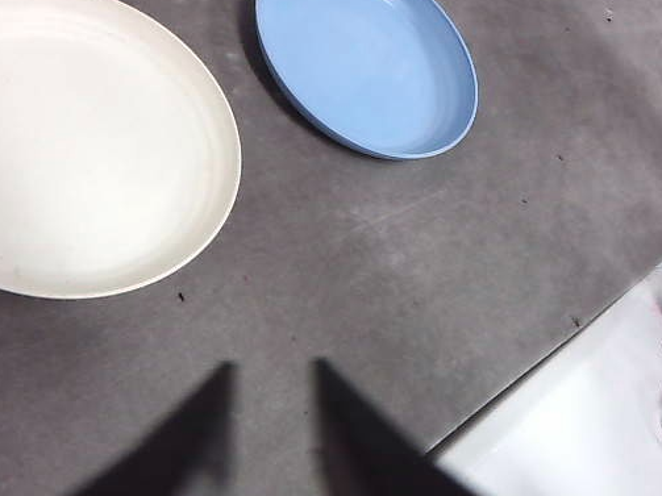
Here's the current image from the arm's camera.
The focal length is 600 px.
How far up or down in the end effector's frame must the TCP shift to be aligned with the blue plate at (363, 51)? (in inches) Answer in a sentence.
The up/down move of the end effector in its own frame that lines it up with the blue plate at (363, 51) is 1.5 in up.

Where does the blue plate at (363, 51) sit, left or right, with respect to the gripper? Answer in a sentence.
The blue plate at (363, 51) lies to the gripper's right.

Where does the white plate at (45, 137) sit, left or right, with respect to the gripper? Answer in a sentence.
The white plate at (45, 137) lies to the gripper's left.

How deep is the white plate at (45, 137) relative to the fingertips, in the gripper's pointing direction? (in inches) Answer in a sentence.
Counting only the direction the gripper points, the white plate at (45, 137) is ahead of the jaw tips by 9.6 in.

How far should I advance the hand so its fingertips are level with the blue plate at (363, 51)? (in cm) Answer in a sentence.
To be level with the blue plate at (363, 51), the gripper must still advance 41.0 cm.

